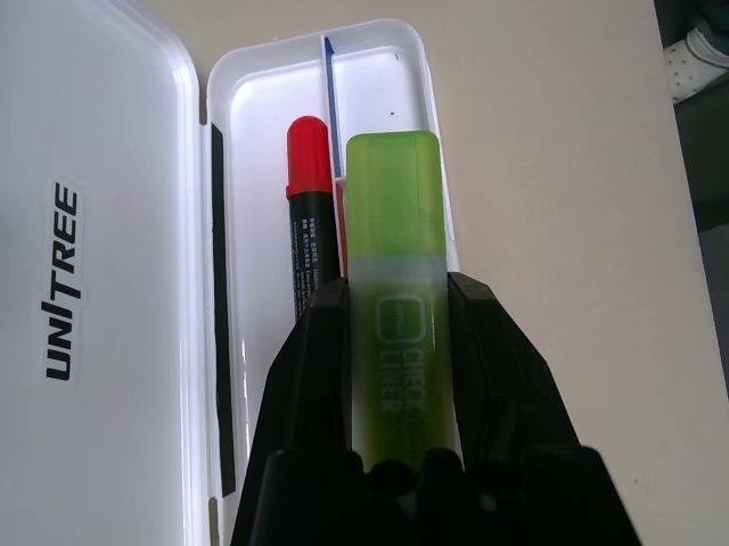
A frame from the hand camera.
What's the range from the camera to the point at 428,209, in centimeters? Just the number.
11.0

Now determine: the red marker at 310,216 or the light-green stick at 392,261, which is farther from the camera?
red marker

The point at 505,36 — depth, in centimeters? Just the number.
17.7

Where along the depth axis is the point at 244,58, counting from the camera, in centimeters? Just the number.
18.6

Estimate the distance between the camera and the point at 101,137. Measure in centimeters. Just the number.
13.9

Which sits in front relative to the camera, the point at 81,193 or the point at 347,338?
point at 347,338

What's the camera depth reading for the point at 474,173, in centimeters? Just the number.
16.9

